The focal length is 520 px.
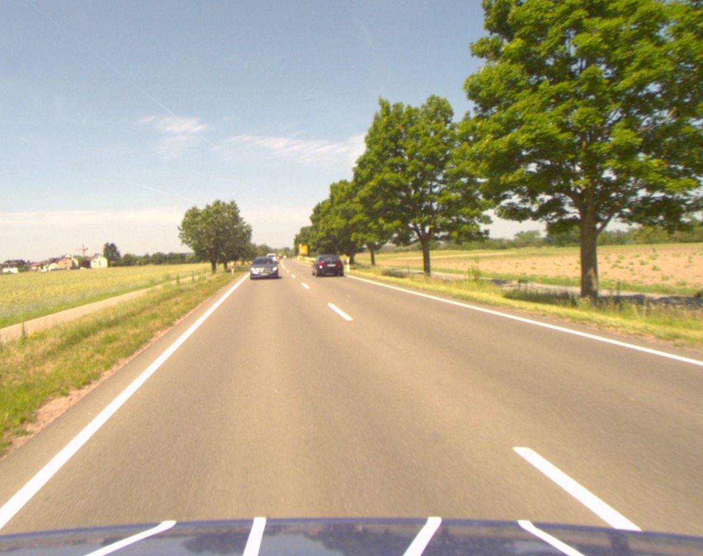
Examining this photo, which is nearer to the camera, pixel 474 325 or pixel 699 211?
pixel 474 325

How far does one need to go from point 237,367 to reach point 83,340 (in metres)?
5.17

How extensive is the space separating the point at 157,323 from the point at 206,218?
38.8 metres

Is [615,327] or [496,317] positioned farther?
[496,317]

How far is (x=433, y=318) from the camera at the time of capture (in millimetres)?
13181

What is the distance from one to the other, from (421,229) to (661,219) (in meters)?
16.4

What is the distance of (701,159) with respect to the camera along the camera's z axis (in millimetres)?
15386

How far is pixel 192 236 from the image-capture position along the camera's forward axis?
164 ft

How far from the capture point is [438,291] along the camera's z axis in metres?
21.2

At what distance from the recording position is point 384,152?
1191 inches

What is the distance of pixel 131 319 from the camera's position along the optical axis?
14454 mm

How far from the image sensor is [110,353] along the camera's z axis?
8.80 metres

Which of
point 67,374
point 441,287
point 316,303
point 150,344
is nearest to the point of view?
point 67,374

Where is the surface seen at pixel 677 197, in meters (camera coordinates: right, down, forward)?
(9.01, -2.32, 16.61)

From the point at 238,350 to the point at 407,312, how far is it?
6380 millimetres

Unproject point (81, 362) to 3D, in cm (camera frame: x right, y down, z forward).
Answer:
(-463, 146, 816)

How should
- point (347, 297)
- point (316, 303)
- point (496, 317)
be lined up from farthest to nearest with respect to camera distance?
1. point (347, 297)
2. point (316, 303)
3. point (496, 317)

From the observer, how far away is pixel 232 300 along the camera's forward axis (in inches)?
728

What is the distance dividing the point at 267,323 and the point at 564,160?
8342mm

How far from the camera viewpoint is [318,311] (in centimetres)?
1516

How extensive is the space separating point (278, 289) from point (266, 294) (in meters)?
3.47

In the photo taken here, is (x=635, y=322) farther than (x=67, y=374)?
Yes

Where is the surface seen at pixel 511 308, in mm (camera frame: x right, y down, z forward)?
(4087, 799, 14928)
